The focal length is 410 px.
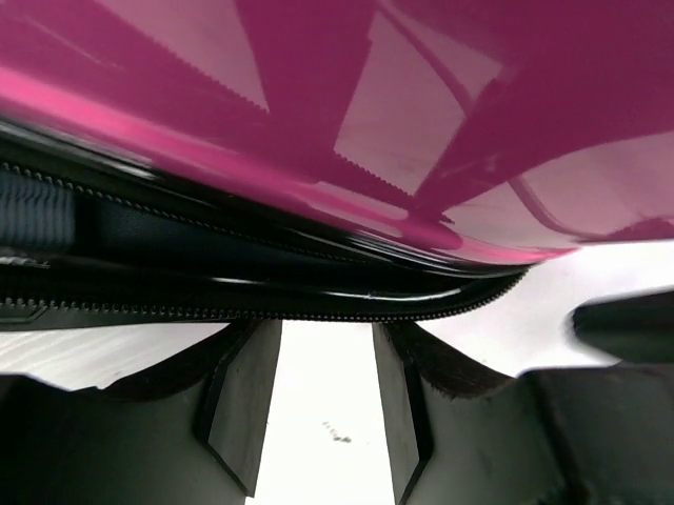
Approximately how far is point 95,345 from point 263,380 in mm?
112

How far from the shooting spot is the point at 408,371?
80 mm

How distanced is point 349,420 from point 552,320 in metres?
0.175

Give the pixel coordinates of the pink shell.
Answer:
(421, 126)

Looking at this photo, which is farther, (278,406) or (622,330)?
(278,406)

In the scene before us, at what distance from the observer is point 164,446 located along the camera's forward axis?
0.058 metres

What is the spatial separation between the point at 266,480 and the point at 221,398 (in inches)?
6.81

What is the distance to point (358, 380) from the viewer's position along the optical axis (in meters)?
0.247

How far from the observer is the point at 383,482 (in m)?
0.257

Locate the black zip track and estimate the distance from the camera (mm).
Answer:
[263,310], 115 mm

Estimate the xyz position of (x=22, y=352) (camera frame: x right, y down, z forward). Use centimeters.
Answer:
(-14.0, 4.2, 18.0)

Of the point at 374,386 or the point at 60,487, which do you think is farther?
the point at 374,386

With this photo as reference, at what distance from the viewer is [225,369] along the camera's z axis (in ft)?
0.279

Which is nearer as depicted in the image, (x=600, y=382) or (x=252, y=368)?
(x=600, y=382)

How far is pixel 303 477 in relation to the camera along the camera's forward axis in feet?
0.772

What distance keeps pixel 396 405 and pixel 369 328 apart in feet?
0.534

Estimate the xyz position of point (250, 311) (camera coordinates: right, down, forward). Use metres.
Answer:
(-0.025, 0.015, 0.114)

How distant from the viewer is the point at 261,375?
0.406 feet

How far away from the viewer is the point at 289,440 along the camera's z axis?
0.758 ft
